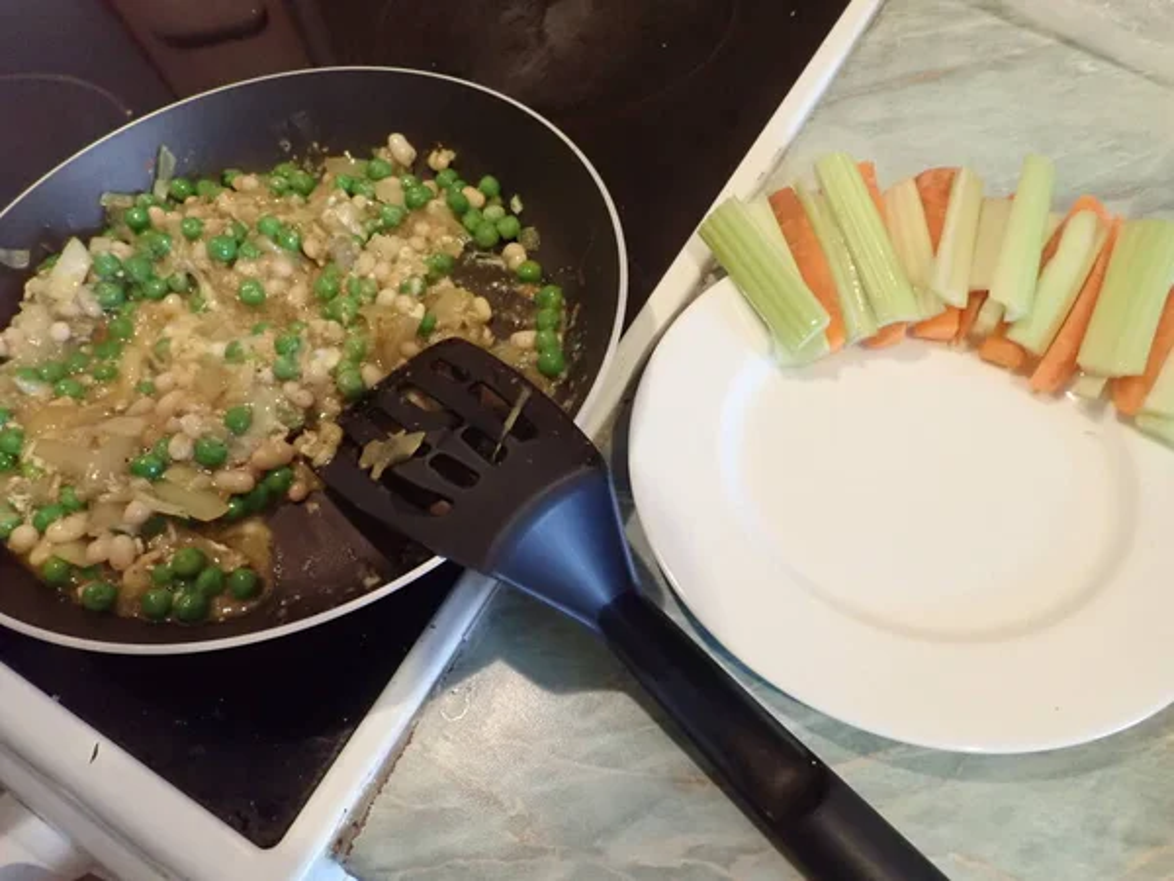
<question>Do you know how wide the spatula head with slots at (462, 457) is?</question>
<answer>73 mm.</answer>
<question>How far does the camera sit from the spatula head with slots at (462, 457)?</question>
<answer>527 mm.</answer>
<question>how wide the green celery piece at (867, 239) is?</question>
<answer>17 mm.</answer>
